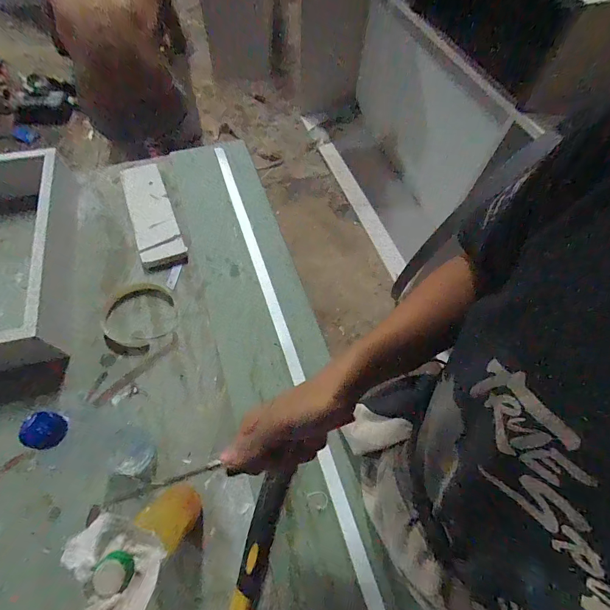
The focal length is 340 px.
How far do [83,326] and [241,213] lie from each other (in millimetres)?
362

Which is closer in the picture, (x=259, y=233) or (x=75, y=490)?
(x=75, y=490)

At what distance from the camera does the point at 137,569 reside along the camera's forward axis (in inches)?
11.37

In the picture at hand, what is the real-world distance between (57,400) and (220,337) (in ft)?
0.881

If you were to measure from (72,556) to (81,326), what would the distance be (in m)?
0.386

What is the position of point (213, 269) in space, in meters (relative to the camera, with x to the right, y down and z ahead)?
(-0.176, -0.067, 0.651)

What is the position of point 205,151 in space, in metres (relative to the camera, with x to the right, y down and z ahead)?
(-0.240, -0.370, 0.819)

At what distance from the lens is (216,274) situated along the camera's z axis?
647 millimetres

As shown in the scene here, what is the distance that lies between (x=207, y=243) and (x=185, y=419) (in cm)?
33.7

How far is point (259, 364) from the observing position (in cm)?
56.6

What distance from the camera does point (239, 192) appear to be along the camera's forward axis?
0.745 meters

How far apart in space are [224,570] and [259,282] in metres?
0.436

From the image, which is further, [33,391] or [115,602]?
[33,391]

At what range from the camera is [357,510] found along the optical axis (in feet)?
1.540

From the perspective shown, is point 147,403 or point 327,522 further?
point 147,403

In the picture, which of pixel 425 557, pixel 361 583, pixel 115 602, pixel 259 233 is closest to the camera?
pixel 115 602

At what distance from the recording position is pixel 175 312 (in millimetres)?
614

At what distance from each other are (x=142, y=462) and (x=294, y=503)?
22.8cm

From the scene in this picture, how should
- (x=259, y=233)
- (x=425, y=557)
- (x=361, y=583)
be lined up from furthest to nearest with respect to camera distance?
(x=259, y=233) > (x=361, y=583) > (x=425, y=557)

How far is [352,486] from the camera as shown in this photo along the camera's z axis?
484 millimetres

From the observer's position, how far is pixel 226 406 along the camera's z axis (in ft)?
1.754

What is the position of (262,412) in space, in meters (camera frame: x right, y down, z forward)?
(-0.066, 0.168, 0.529)

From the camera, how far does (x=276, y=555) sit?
1.452 feet
